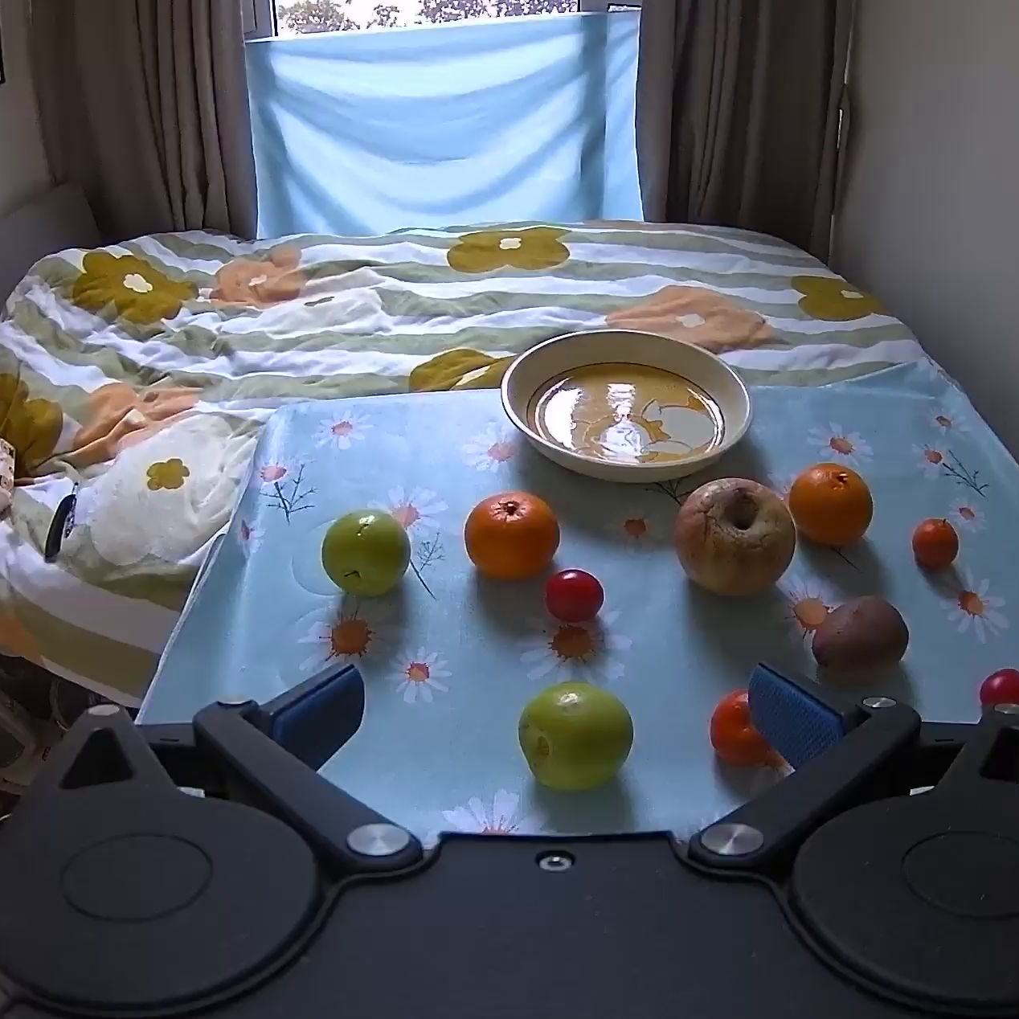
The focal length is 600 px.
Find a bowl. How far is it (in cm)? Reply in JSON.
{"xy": [625, 433], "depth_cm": 46.4}
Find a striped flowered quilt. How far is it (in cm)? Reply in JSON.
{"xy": [133, 367], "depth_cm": 90.5}
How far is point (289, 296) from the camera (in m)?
1.113
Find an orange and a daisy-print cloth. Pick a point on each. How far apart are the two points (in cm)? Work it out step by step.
Orange: pixel (513, 534), depth ≈ 34.8 cm
Daisy-print cloth: pixel (451, 654), depth ≈ 33.5 cm
Difference in the image plane ≈ 7.7 cm
Depth difference = 34.8 − 33.5 = 1.3 cm
Straight-line distance = √(difference in the image plane² + depth difference²) = √(7.7² + 1.3²) = 7.8 cm
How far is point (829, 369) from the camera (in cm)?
86.7
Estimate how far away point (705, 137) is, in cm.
130.9
